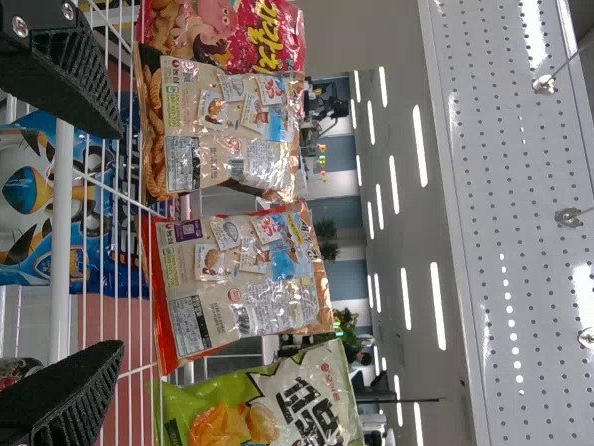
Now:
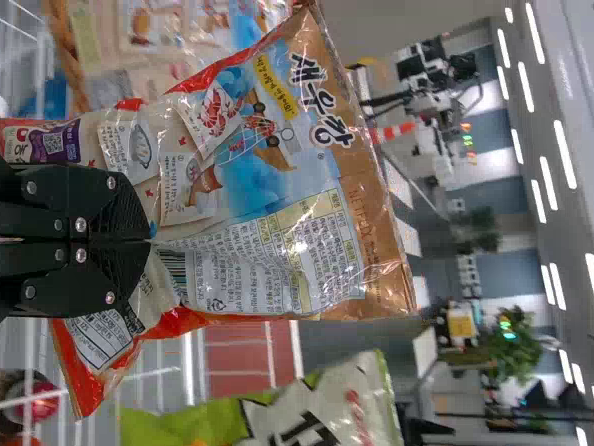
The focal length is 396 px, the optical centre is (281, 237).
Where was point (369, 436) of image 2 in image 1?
[336, 389]
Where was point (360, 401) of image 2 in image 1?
[330, 369]
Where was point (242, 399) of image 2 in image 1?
[249, 372]
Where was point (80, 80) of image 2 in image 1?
[159, 135]
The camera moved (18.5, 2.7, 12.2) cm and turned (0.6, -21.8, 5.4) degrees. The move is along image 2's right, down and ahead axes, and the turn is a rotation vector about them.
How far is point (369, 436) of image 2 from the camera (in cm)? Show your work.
In image 1: (336, 389)
Lens distortion: small
Without the rotation = (336, 389) rotated by (-0.6, 21.8, -5.4) degrees = (525, 402)
Disparity in x = 525 - 369 = 156 px
Pixels from centre = 525 - 281 = 244 px
Depth = (focal length * move right - pixels from centre * move ahead) / disparity = (396 * 18.5 - 244 * 12.2) / 156 = (7326 - 2976.8) / 156 = 4349.2 / 156 = 27.9 cm
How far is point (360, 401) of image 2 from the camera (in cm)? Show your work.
In image 1: (330, 369)
Lens distortion: small
Without the rotation = (330, 369) rotated by (-0.6, 21.8, -5.4) degrees = (515, 379)
Disparity in x = 515 - 360 = 155 px
Pixels from centre = 515 - 281 = 234 px
Depth = (focal length * move right - pixels from centre * move ahead) / disparity = (396 * 18.5 - 234 * 12.2) / 155 = (7326 - 2854.8) / 155 = 4471.2 / 155 = 28.8 cm
